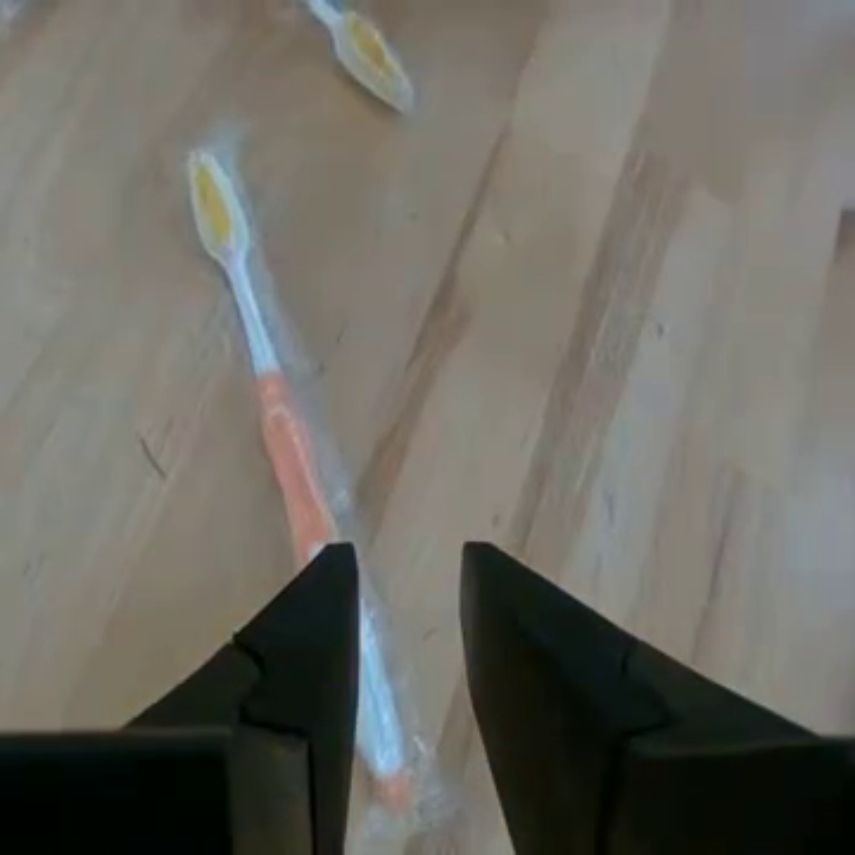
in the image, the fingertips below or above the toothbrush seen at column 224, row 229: below
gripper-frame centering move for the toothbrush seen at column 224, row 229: left by 43 mm, up by 35 mm
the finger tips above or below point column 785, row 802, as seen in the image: above
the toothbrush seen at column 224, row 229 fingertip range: 145 mm
